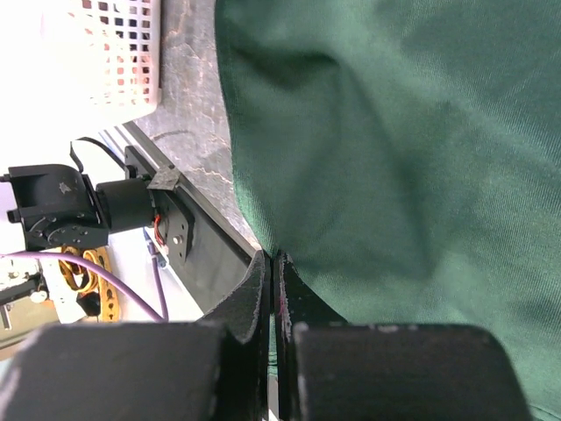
Q1. what's the real distance pixel x=246, y=197 to pixel x=498, y=132
Give it in m. Leave out the unit.
A1. 0.112

Q2. I need to know which of pixel x=359, y=84 and pixel x=444, y=48 is farther from the camera.
A2. pixel x=359, y=84

Q3. What is the distance between the camera and pixel x=498, y=132 (m)? Leave out the unit.
A3. 0.140

Q4. Taking depth into account, what's the distance between pixel x=387, y=15 and pixel x=444, y=48 (m)? Leave out the unit.
A4. 0.034

Q5. Would you say pixel x=246, y=197 lies more than 0.3 m from where the camera is?
A5. Nope.

Q6. If I'm looking through this camera, how far away is pixel x=416, y=293 (m)? Leave out the unit.
A6. 0.182

Q7. Is pixel x=387, y=15 out past 0.1 m from the camera?
A7. Yep.

